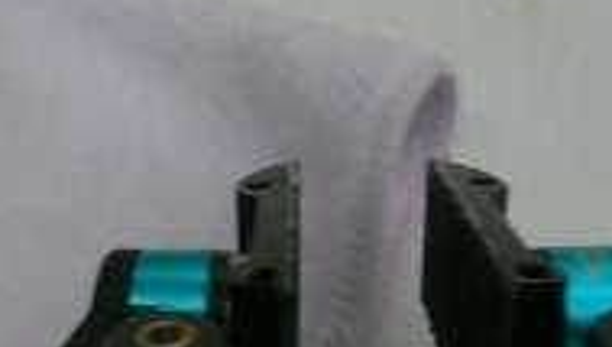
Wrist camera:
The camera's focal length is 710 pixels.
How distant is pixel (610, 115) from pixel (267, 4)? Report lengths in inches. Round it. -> 3 inches
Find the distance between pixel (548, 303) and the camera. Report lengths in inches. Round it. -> 3 inches
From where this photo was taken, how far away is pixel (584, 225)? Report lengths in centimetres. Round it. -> 13 centimetres
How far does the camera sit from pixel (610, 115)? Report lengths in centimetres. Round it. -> 14 centimetres
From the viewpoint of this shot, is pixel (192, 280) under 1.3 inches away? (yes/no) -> No
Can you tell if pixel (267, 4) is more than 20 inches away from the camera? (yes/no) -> No
